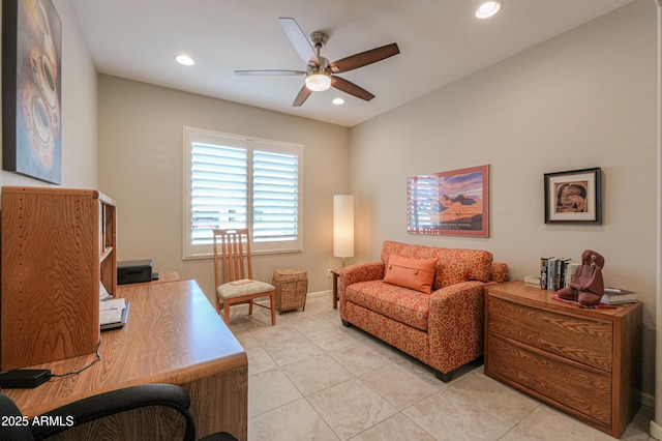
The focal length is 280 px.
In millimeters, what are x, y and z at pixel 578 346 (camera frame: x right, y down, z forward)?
(1578, 801, 1770)

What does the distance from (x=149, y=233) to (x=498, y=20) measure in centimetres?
391

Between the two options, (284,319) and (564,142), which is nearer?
(564,142)

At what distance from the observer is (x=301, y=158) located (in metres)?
4.20

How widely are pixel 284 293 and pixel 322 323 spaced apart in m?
0.63

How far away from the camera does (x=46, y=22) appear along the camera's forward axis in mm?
1375

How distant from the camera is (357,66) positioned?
7.27 ft

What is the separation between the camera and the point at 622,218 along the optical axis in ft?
6.52

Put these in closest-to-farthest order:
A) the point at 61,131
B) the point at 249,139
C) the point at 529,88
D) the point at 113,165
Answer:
the point at 61,131
the point at 529,88
the point at 113,165
the point at 249,139

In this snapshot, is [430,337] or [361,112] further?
[361,112]

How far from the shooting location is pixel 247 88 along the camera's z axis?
3266 mm

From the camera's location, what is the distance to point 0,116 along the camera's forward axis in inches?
39.9

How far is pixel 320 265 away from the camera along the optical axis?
14.5 feet

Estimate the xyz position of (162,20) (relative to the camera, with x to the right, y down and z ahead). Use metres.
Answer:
(-1.30, -1.55, 2.15)

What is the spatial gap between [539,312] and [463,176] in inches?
59.9

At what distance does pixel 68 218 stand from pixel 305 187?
3.36 m

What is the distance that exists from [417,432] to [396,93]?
3.32 meters

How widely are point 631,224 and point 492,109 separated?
1.47 meters

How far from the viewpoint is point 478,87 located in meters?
2.86

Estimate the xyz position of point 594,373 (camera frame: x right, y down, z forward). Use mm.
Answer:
(1618, 938, 1707)

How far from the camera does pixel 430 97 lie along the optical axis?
132 inches

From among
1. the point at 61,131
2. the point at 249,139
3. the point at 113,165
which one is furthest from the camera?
the point at 249,139
